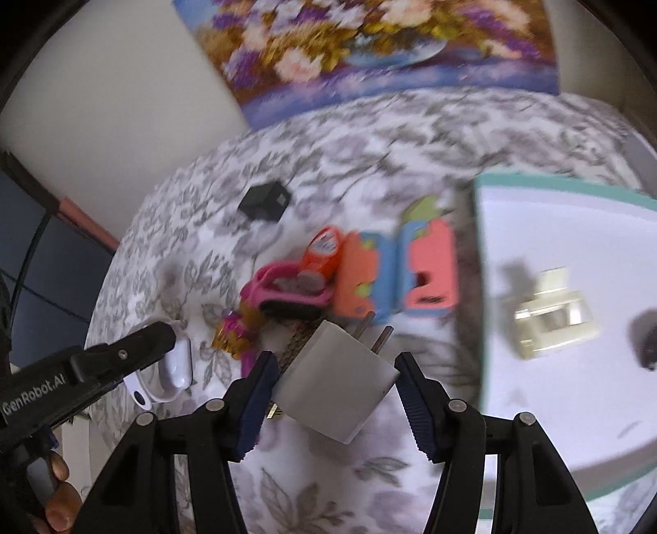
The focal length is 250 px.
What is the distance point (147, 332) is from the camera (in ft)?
0.346

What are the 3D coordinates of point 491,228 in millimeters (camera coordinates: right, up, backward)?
(124, 48, -167)

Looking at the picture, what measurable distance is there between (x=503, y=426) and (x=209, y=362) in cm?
24.3

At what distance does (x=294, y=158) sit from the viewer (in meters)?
0.309

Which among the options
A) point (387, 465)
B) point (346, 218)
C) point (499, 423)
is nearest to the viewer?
point (499, 423)

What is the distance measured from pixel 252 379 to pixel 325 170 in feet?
0.834

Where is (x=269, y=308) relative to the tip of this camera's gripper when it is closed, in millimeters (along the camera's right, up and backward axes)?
(-43, 24, -32)

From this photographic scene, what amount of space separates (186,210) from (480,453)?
501 mm

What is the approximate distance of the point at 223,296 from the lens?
25.2cm

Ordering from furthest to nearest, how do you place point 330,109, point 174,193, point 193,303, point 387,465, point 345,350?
point 174,193
point 330,109
point 193,303
point 387,465
point 345,350

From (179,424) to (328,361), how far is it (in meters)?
0.059

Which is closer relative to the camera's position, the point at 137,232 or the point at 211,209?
the point at 211,209

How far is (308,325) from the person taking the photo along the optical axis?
18.3 cm

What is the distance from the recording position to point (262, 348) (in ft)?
0.675

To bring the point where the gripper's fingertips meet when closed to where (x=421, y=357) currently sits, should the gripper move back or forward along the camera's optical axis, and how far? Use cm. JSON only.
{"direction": "forward", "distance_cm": 2.7}

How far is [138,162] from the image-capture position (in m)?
0.563

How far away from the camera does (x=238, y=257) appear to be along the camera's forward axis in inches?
10.56

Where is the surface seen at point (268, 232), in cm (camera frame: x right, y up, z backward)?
(-7.0, 6.2, -26.5)

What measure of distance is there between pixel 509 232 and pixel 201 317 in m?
0.310

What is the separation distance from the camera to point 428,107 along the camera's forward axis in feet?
0.857

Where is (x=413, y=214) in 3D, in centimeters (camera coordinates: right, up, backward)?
(6.4, 6.0, -18.8)

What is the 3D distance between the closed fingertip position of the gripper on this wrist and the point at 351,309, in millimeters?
45

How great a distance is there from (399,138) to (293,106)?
0.249 m

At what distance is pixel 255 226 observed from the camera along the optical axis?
0.914 feet

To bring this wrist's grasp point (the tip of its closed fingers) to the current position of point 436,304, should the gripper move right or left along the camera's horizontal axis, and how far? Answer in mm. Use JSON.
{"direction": "right", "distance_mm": 63}

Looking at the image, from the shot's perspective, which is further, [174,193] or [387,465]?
[174,193]

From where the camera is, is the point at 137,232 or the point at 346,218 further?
the point at 137,232
